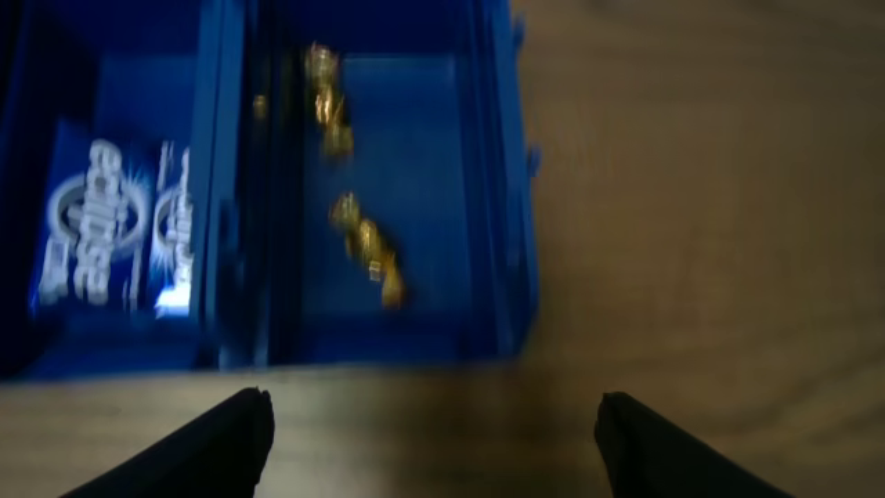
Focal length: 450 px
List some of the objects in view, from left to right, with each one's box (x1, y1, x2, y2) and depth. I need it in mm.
blue plastic bin: [0, 0, 538, 379]; 232 mm
blue eclipse gum pack: [30, 120, 156, 314]; 179 mm
blue eclipse gum pack: [148, 141, 194, 317]; 186 mm
gold wrapped candy: [304, 43, 354, 156]; 227 mm
gold wrapped candy: [329, 192, 405, 308]; 214 mm

